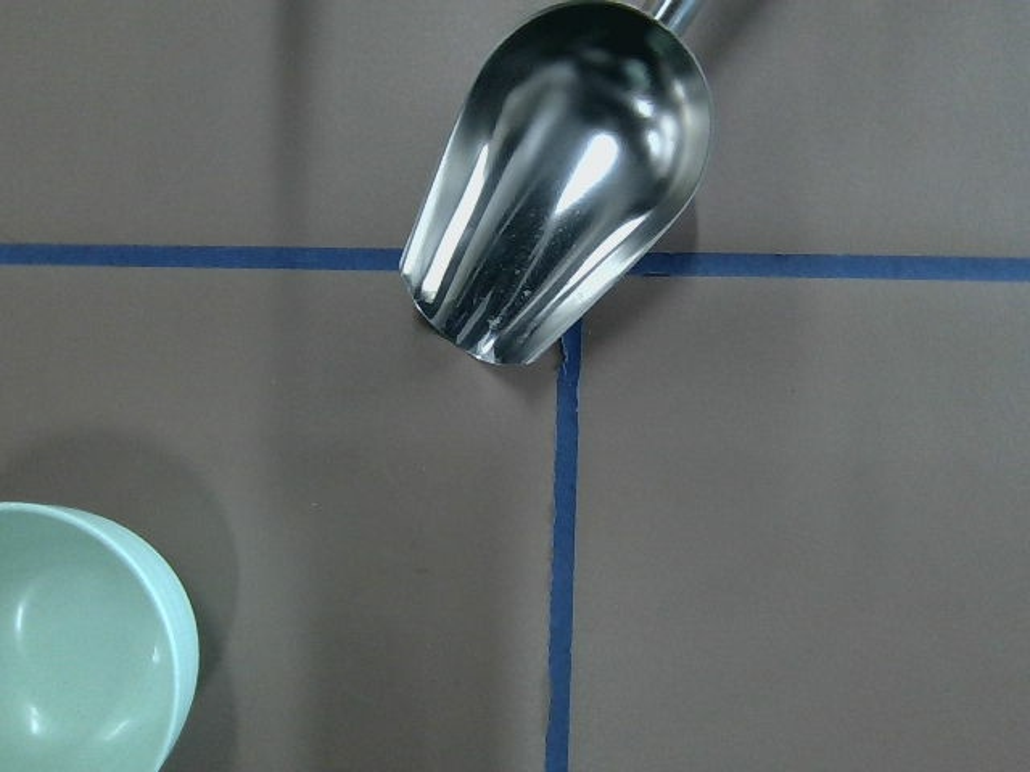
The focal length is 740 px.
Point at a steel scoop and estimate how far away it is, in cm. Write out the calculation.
Location: (576, 151)
Endpoints: (457, 121), (674, 219)
Size in the image = √((674 − 457)² + (219 − 121)²) = 238 px
Actual size ≈ 9.5 cm
Distance = focal length × actual size / size in the image = 740 × 9.5 / 238 = 29.5 cm
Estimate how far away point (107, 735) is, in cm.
33.1
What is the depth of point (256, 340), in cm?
34.0
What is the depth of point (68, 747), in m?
0.331
